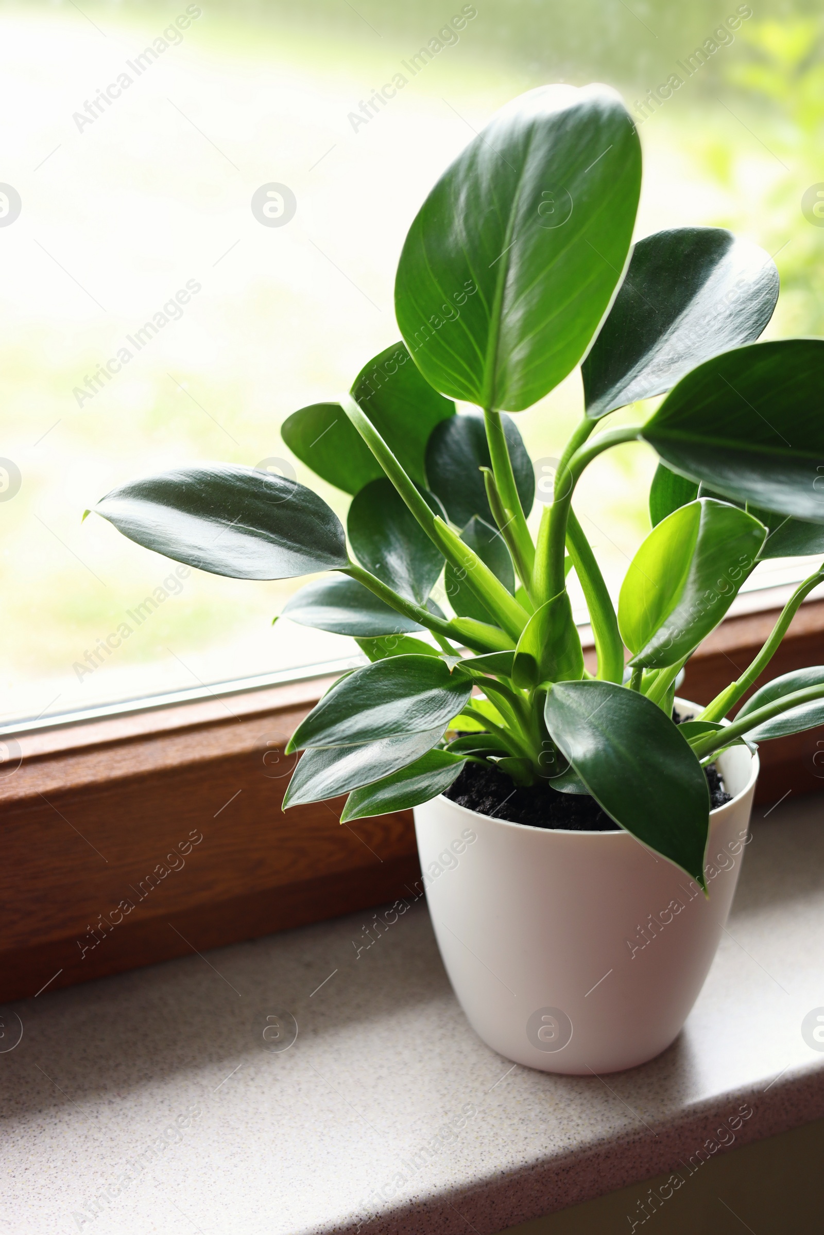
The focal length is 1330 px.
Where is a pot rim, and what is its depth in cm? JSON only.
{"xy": [621, 830], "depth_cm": 53.6}
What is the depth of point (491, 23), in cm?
69.5
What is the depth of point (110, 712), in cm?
69.2
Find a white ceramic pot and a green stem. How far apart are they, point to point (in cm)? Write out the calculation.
White ceramic pot: pixel (578, 930), depth ≈ 54.5 cm
Green stem: pixel (441, 530), depth ≈ 53.4 cm
Gap in the image plane ≈ 17.3 cm
Depth gap = 54.5 − 53.4 = 1.1 cm
Total distance = √(gap in the image plane² + depth gap²) = √(17.3² + 1.1²) = 17.3 cm
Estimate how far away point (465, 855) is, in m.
0.560
